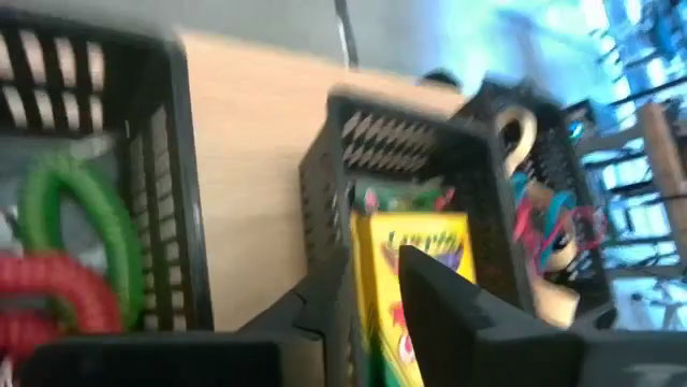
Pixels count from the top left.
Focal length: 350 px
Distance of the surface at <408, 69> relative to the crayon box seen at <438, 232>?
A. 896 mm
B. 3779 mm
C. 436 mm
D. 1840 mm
D.
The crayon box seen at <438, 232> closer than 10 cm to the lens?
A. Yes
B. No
B.
